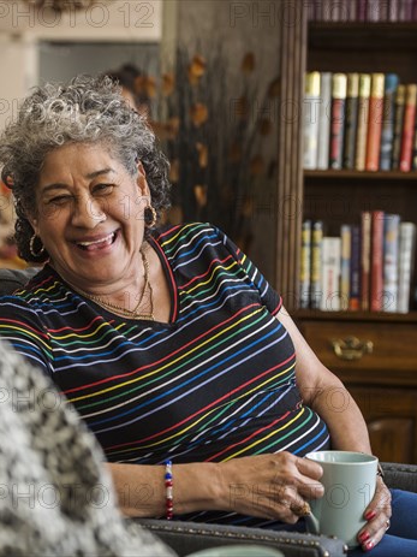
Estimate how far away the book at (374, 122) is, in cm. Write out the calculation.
Edges: (378, 73), (372, 171)
True span ≈ 29.3 cm
Span in the image = sqrt((378 - 372)^2 + (171 - 73)^2) = 98 px
Focal length ≈ 980 px
Distance from the camera = focal length * true span / span in the image = 980 * 29.3 / 98 = 293.0 cm
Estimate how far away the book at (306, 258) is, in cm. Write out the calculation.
Edges: (307, 220), (303, 308)
True span ≈ 26.5 cm
Span in the image = sqrt((307 - 303)^2 + (308 - 220)^2) = 88 px
Distance from the camera = focal length * true span / span in the image = 980 * 26.5 / 88 = 295.1 cm
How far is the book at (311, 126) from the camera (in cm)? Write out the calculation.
Edges: (313, 71), (308, 169)
True span ≈ 29.2 cm
Span in the image = sqrt((313 - 308)^2 + (169 - 71)^2) = 98 px
Distance from the camera = focal length * true span / span in the image = 980 * 29.2 / 98 = 292.0 cm
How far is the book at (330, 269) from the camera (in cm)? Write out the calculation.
Edges: (330, 237), (329, 310)
True span ≈ 22.2 cm
Span in the image = sqrt((330 - 329)^2 + (310 - 237)^2) = 73 px
Distance from the camera = focal length * true span / span in the image = 980 * 22.2 / 73 = 298.0 cm
